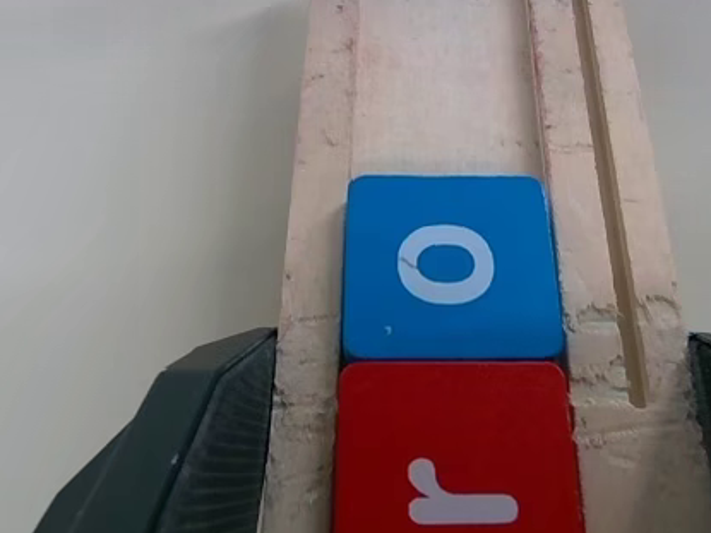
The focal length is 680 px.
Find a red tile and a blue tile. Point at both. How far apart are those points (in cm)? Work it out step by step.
Red tile: pixel (456, 484), depth ≈ 8.4 cm
Blue tile: pixel (448, 256), depth ≈ 9.8 cm
Gap across the image ≈ 3.0 cm
Depth gap = 9.8 − 8.4 = 1.4 cm
Straight-line distance = √(gap across the image² + depth gap²) = √(3.0² + 1.4²) = 3.3 cm
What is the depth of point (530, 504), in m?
0.083
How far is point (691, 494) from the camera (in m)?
0.088
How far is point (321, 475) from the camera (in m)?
0.090
